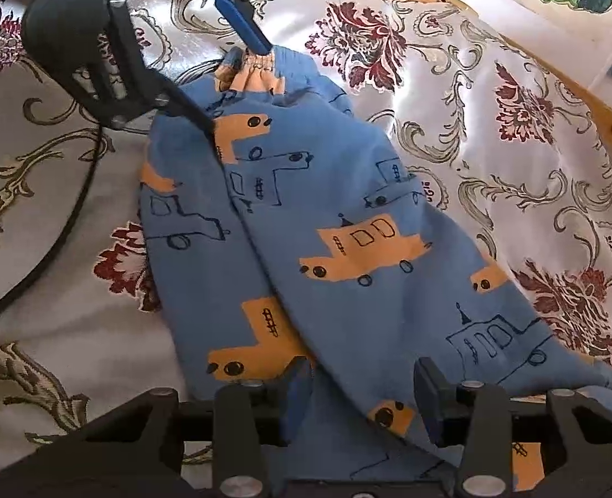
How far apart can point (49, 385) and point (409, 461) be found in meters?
0.14

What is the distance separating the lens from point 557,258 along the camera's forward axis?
14.54 inches

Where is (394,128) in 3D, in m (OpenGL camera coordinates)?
(0.081, 0.114, -0.374)

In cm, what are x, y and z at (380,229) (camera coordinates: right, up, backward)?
(4.5, 1.2, -24.5)

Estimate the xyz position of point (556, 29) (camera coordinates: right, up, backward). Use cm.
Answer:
(47.5, 44.8, -62.3)

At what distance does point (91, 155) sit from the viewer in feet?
0.67

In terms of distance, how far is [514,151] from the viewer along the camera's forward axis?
0.42m

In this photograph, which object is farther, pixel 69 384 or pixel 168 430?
pixel 69 384

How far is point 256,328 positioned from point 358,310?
53 millimetres

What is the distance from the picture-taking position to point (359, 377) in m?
0.17

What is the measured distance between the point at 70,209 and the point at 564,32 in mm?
855

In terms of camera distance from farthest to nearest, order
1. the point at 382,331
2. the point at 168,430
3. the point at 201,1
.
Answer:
the point at 201,1
the point at 382,331
the point at 168,430

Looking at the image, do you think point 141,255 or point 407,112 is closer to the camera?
point 141,255

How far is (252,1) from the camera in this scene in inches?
13.43

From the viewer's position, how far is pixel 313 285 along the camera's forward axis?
19.9 cm

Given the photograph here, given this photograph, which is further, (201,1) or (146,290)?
(201,1)

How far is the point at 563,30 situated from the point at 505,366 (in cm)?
76.3

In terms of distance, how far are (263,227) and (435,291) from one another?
0.10 meters

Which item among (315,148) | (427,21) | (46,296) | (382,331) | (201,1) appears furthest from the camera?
(427,21)

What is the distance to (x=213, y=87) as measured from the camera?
0.27m

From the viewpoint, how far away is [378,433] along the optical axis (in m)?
0.15

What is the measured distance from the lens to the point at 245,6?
211 mm

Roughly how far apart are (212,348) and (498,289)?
17.2cm
